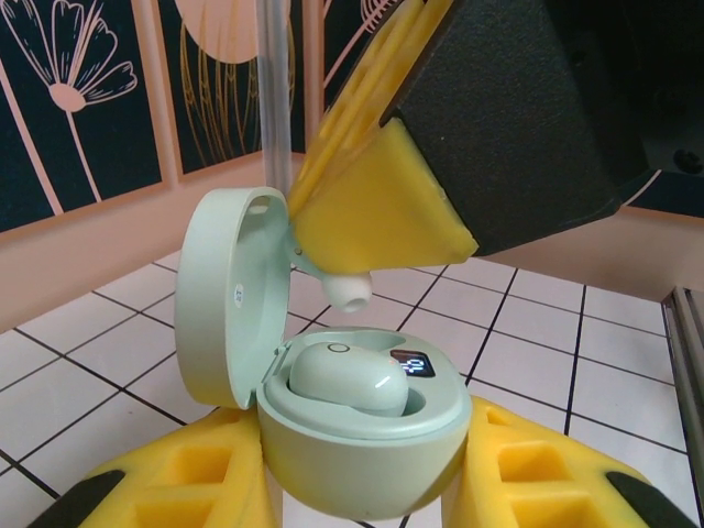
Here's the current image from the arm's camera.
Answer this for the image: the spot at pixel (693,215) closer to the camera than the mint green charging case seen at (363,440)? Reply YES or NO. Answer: NO
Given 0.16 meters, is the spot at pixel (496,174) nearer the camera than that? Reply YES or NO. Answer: YES
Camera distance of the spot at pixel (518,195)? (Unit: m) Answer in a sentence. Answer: The estimated depth of the spot at pixel (518,195) from the camera is 0.085 meters.
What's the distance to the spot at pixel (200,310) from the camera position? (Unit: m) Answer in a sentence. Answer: Seen from the camera, the spot at pixel (200,310) lies at a depth of 0.062 meters.
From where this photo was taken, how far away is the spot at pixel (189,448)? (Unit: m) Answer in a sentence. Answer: The scene depth at the spot at pixel (189,448) is 0.068 meters.
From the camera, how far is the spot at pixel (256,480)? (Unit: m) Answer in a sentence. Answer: The range from the camera to the spot at pixel (256,480) is 0.064 meters.
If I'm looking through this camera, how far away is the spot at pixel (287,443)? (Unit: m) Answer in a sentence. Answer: The range from the camera to the spot at pixel (287,443) is 0.067 meters.
